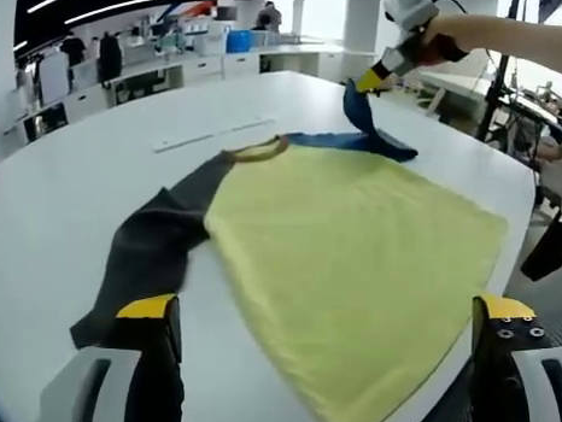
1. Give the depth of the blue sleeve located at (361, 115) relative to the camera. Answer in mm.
390
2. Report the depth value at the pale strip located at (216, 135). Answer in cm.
52.3
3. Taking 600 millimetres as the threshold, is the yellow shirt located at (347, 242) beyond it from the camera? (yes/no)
no
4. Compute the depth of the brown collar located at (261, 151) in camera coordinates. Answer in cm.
44.4
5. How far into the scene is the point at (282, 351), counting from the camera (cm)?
18.9
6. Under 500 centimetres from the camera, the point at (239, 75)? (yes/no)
yes
